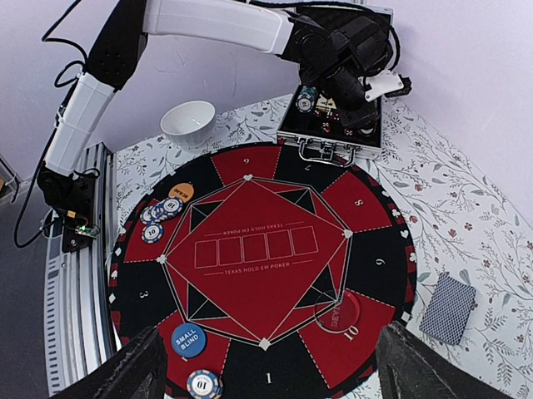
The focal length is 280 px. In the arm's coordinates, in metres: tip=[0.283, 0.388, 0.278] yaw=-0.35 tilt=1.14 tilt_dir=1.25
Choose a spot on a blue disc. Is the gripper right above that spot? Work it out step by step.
Blue disc: pixel (189, 339)
Where the gripper would land: (287, 381)
Gap right in the image ≈ -0.126 m
Gap up in the image ≈ 0.054 m
Image right, in the arm's axes = (cos(yaw), sin(yaw)) = (cos(-0.35), sin(-0.35)) = (0.939, -0.343)
Image up, in the arm's axes = (-sin(yaw), cos(yaw)) = (0.343, 0.939)
Move = gap right · image right + gap up · image up = -0.126 · (0.939, -0.343) + 0.054 · (0.343, 0.939) = (-0.100, 0.094) m
Goal = tip + move = (0.283, 0.388) + (-0.100, 0.094) = (0.183, 0.482) m
Distance to move = √((-0.100)² + 0.094²) = 0.137 m
Lined up (within 0.02 m)? 0.137 ≥ 0.02, so no
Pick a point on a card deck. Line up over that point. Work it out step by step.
Card deck: pixel (448, 309)
Where the gripper would land: (287, 381)
Gap right in the image ≈ 0.219 m
Gap up in the image ≈ 0.059 m
Image right, in the arm's axes = (cos(yaw), sin(yaw)) = (cos(-0.35), sin(-0.35)) = (0.939, -0.343)
Image up, in the arm's axes = (-sin(yaw), cos(yaw)) = (0.343, 0.939)
Move = gap right · image right + gap up · image up = 0.219 · (0.939, -0.343) + 0.059 · (0.343, 0.939) = (0.226, -0.020) m
Goal = tip + move = (0.283, 0.388) + (0.226, -0.020) = (0.509, 0.368) m
Distance to move = √(0.226² + (-0.020)²) = 0.227 m
Lined up before moving (within 0.02 m)? 0.227 ≥ 0.02, so no
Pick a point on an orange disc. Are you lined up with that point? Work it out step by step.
Orange disc: pixel (181, 192)
Where the gripper would land: (287, 381)
Gap right in the image ≈ -0.175 m
Gap up in the image ≈ 0.311 m
Image right, in the arm's axes = (cos(yaw), sin(yaw)) = (cos(-0.35), sin(-0.35)) = (0.939, -0.343)
Image up, in the arm's axes = (-sin(yaw), cos(yaw)) = (0.343, 0.939)
Move = gap right · image right + gap up · image up = -0.175 · (0.939, -0.343) + 0.311 · (0.343, 0.939) = (-0.058, 0.352) m
Goal = tip + move = (0.283, 0.388) + (-0.058, 0.352) = (0.225, 0.740) m
Distance to move = √((-0.058)² + 0.352²) = 0.357 m
Lined up (within 0.02 m)? 0.357 ≥ 0.02, so no
